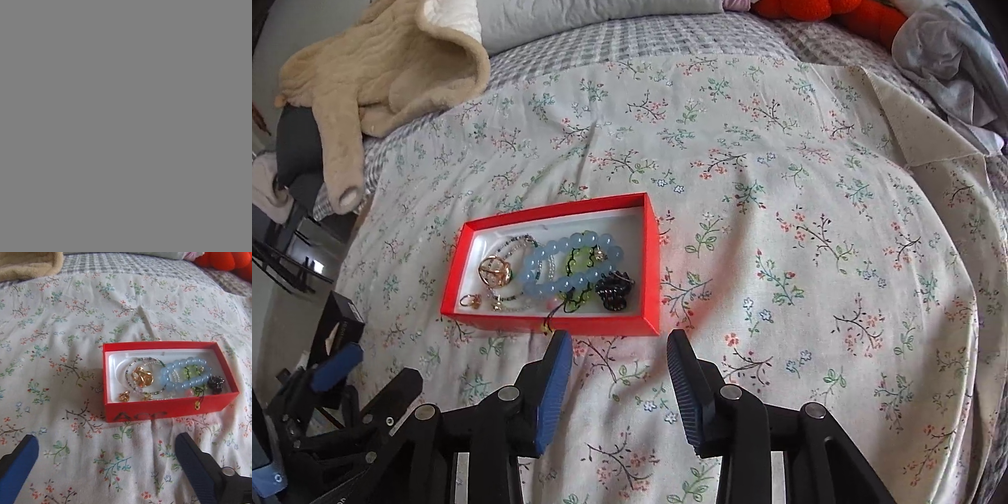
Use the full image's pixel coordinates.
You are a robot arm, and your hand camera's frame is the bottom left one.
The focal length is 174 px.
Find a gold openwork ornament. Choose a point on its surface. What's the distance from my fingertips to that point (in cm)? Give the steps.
Where the fingertips would meet: pixel (107, 429), depth ≈ 13.1 cm
Gold openwork ornament: pixel (142, 378), depth ≈ 22.1 cm
Ahead = object depth - fingertip depth = 22.1 - 13.1 = 9.0 cm
Right of the fingertips ≈ 4.5 cm
Down from the fingertips ≈ -4.2 cm
Distance = √(ahead² + right² + down²) = √(9.0² + 4.5² + (-4.2)²) = 10.9 cm
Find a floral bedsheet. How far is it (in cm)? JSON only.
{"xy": [50, 370], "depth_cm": 27.4}
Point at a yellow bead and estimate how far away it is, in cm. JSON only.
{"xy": [197, 405], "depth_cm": 18.5}
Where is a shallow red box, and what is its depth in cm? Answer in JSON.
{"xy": [169, 408], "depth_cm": 20.0}
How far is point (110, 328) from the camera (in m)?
0.34
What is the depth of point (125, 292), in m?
0.40
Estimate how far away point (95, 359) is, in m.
0.29
